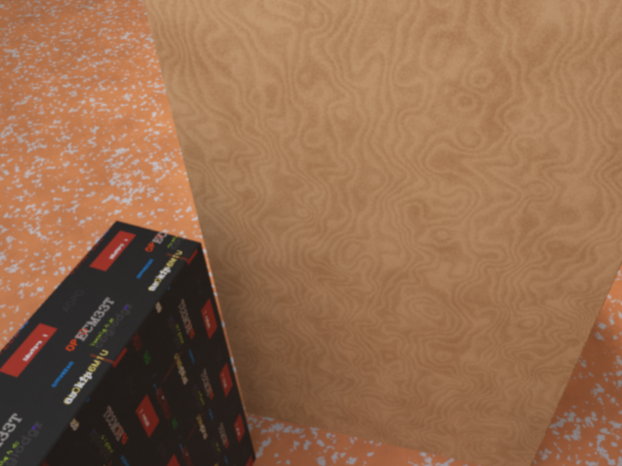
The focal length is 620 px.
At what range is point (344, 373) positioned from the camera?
0.50 metres

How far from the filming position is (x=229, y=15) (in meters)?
0.31

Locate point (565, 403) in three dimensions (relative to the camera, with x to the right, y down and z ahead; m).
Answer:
(0.247, 0.166, 0.586)

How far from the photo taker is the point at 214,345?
421 millimetres

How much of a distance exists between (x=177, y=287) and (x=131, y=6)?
1059mm

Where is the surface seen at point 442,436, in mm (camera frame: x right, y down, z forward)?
(115, 177, 532)

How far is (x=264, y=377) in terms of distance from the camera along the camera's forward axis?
0.54 meters

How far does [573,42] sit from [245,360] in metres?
0.37

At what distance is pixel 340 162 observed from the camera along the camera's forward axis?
35.0cm

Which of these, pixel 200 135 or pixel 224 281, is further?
pixel 224 281

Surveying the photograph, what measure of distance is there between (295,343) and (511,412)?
0.18 metres

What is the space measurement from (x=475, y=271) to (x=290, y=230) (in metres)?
0.12

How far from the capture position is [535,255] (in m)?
0.36

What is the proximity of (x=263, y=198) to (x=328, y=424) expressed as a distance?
0.28 metres

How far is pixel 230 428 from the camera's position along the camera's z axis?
486 millimetres

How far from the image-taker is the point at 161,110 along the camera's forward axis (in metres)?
0.98

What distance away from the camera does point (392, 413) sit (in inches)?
20.78

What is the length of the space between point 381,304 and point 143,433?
0.17 meters

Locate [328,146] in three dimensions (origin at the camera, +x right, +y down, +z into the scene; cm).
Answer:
(1.0, -4.8, 34.5)
